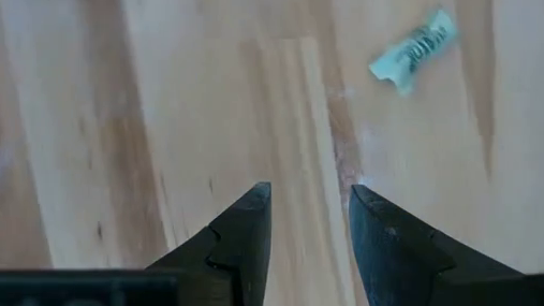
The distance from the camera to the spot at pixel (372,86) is 185 mm.
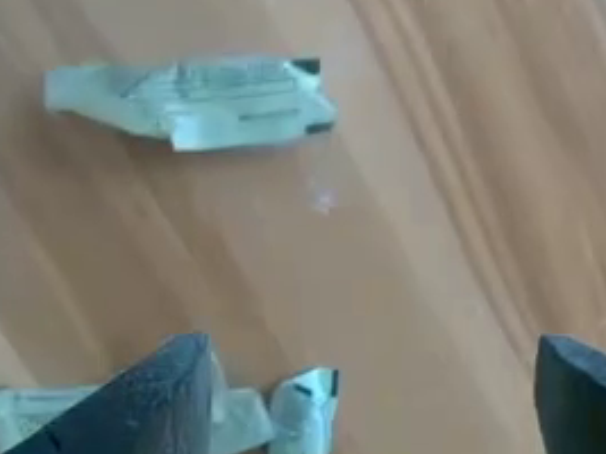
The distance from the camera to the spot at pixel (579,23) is 181 mm.
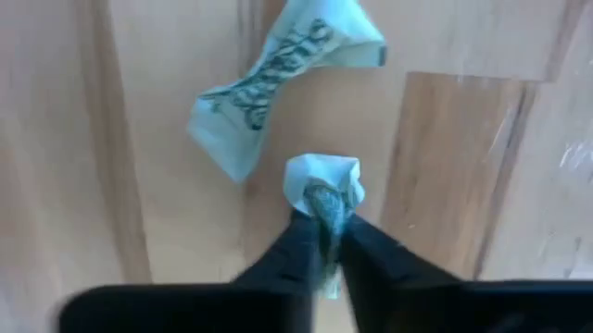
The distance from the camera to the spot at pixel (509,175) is 99 mm.
